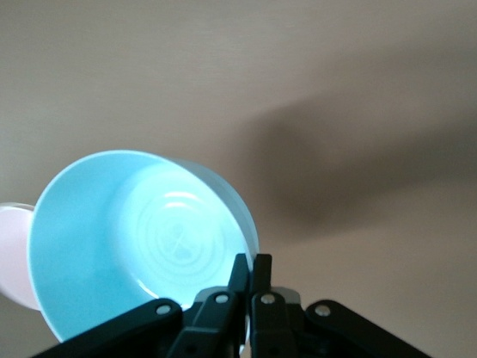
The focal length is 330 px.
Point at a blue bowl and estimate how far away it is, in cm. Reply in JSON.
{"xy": [134, 228], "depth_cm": 19.9}
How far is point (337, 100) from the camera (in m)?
0.266
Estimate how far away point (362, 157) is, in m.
0.275
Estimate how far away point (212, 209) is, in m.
0.189
